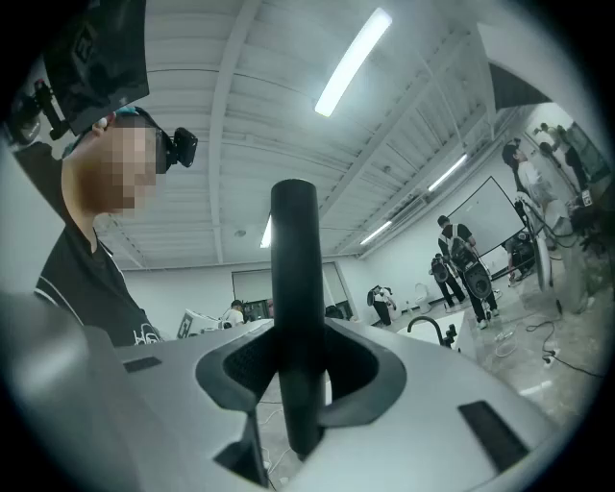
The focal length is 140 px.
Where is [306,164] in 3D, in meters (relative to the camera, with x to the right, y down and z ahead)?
(0.005, -1.084, 1.732)

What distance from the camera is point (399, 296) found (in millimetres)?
4073

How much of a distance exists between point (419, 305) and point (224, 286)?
4.760 metres

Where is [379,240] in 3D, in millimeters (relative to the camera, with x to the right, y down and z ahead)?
(2452, -244, 4532)

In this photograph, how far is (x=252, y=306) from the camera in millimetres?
3051

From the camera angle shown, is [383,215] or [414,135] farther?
[383,215]

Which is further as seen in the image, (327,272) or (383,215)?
(327,272)

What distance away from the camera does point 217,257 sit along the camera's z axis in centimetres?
273.2

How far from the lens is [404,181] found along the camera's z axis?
2.517 meters

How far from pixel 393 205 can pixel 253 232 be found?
3054mm

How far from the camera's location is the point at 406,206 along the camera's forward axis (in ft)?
10.855

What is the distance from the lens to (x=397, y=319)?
140.75 inches

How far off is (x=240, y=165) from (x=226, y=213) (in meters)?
0.839

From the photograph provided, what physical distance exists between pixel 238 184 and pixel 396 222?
12.960 feet

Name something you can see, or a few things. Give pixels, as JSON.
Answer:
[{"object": "dark bar", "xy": [293, 289]}]

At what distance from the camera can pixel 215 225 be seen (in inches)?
75.64

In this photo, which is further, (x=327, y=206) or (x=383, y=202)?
(x=383, y=202)

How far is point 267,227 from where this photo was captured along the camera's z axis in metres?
2.163
